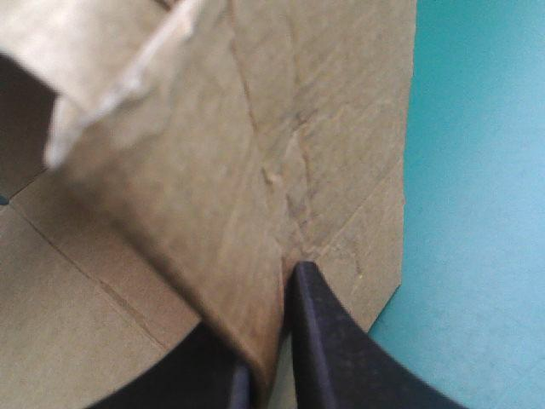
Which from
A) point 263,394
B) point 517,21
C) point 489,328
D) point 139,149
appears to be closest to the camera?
point 139,149

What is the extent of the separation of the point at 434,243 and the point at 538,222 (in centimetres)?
4.4

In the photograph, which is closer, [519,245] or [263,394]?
[263,394]

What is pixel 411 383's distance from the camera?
67 millimetres

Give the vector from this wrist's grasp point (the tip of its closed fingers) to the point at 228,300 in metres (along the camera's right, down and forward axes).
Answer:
(-0.009, -0.011, -0.046)

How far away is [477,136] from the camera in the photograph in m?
0.218

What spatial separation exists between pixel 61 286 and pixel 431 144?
207 mm

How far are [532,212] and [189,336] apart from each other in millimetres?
175

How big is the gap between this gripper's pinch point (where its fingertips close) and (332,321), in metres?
0.037

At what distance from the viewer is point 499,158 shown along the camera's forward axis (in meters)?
0.209

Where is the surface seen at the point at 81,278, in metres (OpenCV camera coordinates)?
(-0.099, 0.048, 0.220)

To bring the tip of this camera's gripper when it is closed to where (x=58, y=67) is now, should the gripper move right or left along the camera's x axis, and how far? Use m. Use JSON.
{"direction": "left", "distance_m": 0.028}

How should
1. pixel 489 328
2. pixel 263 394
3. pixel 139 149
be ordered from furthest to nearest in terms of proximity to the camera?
1. pixel 489 328
2. pixel 263 394
3. pixel 139 149

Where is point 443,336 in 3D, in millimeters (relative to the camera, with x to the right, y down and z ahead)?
(74, 66, 183)

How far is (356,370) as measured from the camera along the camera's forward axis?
0.071m

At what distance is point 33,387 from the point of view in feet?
0.662

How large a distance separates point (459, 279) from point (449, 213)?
1.27 inches

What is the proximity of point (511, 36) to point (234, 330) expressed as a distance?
0.243 m

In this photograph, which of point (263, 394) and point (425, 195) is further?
point (425, 195)

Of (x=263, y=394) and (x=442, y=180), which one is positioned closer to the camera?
(x=263, y=394)

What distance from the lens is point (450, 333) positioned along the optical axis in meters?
0.183

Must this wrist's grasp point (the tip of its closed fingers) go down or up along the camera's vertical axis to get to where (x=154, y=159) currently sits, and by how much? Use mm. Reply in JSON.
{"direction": "up", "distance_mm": 36}

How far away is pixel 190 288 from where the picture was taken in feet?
0.221

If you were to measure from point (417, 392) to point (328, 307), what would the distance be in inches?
1.21

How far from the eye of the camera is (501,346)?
0.173 metres

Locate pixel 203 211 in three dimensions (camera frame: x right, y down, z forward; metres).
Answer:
(-0.011, 0.004, 0.068)

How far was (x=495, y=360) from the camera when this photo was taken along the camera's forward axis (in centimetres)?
17.1
